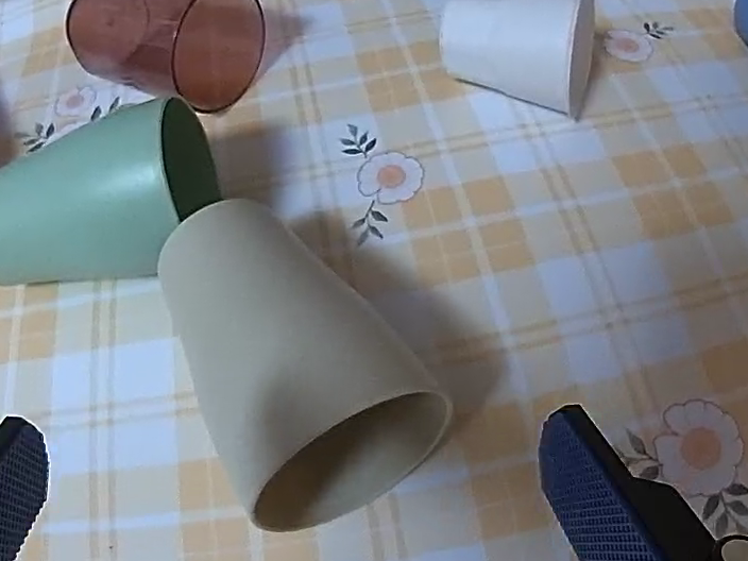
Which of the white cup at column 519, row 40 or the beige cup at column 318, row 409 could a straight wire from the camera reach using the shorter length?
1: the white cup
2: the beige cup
2
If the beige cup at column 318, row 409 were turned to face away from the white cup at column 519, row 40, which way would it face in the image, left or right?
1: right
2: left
2
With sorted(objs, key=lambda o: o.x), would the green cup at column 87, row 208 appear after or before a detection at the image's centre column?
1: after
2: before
2
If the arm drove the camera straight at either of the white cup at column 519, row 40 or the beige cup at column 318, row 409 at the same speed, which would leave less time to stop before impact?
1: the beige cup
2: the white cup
1
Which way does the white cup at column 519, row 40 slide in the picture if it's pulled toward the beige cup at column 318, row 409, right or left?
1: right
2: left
2
